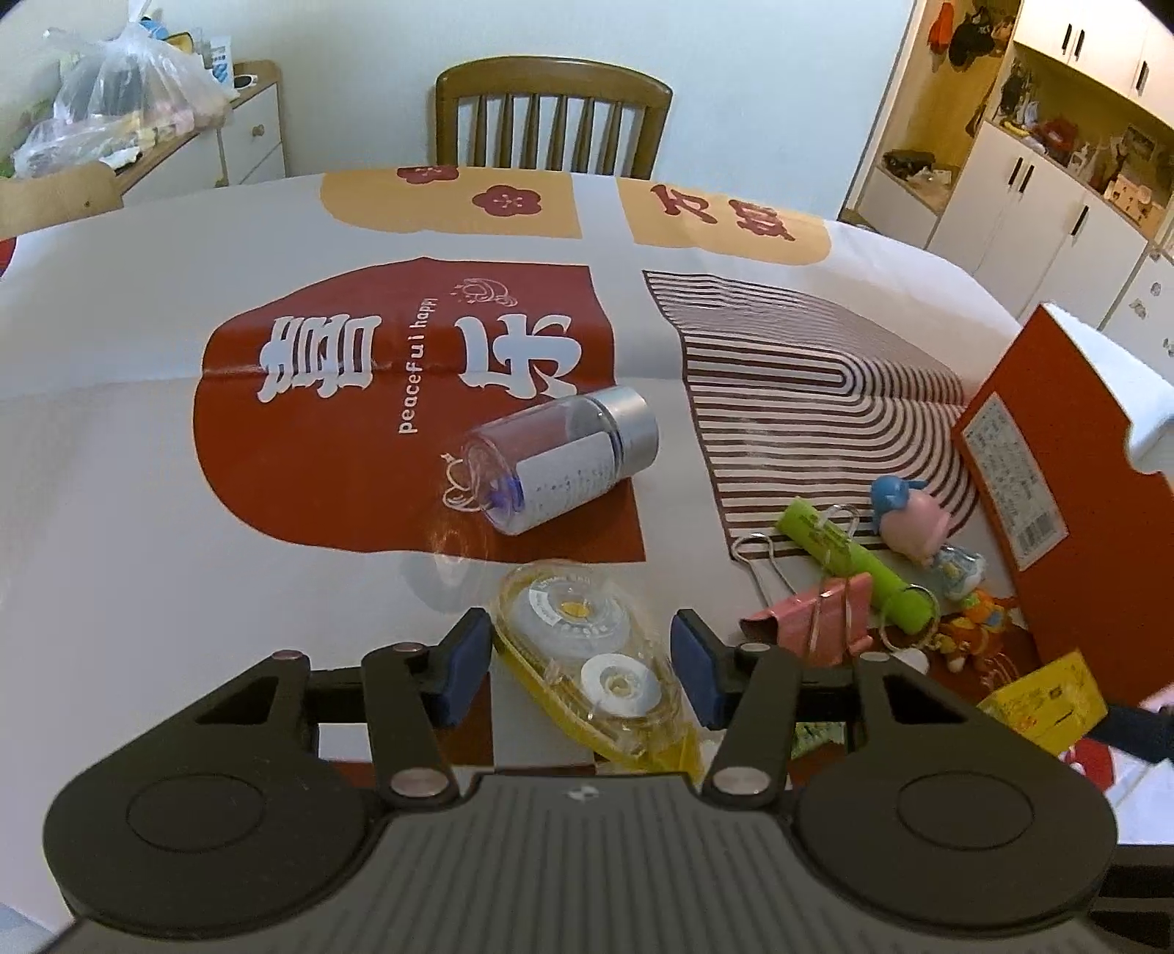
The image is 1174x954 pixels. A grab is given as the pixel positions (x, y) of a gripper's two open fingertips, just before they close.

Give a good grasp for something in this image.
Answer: [[450, 477], [667, 471]]

